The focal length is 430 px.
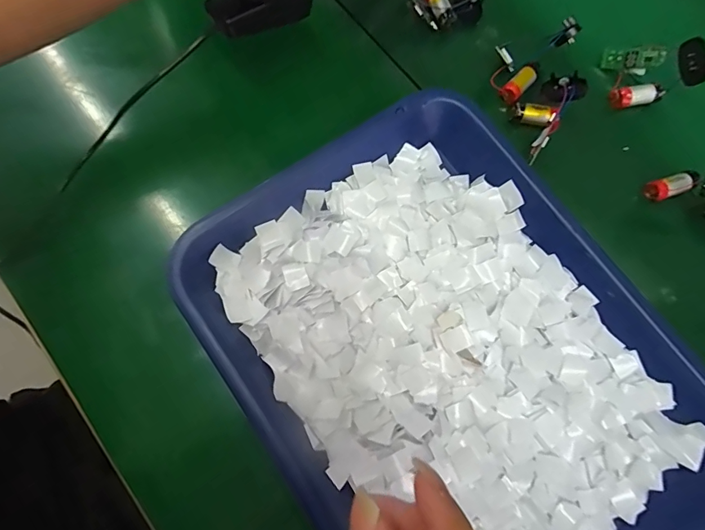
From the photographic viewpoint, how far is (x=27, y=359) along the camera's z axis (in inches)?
23.10

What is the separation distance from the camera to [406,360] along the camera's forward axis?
0.931ft

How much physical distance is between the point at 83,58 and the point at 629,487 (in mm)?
499

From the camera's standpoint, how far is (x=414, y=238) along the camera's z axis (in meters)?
0.302

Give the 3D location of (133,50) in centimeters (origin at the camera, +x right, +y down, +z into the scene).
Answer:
(-18.0, -17.6, 35.3)

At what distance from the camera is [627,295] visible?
286 millimetres

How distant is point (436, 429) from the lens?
0.268m

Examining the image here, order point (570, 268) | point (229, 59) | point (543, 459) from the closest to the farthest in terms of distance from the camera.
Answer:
point (543, 459), point (570, 268), point (229, 59)

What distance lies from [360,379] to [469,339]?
0.077 metres

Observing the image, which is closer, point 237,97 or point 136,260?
point 136,260

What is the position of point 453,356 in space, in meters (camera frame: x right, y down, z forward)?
(0.067, 0.061, 0.285)

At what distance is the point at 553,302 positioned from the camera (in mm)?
302

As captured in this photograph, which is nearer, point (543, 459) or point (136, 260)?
point (543, 459)

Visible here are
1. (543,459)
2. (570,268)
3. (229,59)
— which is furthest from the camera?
(229,59)

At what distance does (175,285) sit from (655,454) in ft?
1.064

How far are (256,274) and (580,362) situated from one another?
230 mm

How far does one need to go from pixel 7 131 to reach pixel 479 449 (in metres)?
0.412

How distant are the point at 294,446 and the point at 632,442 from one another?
0.219 m

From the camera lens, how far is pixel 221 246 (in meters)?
0.289

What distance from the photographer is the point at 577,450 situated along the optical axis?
277 mm

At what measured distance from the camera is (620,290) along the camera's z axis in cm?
28.7

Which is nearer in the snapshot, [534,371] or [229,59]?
[534,371]

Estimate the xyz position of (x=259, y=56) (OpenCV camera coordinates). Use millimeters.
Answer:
(-89, -199, 410)
